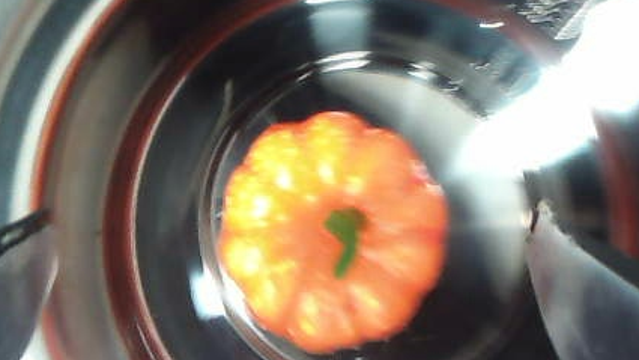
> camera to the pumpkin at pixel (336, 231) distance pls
Around 20.2 cm.
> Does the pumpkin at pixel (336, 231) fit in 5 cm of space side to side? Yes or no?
No.
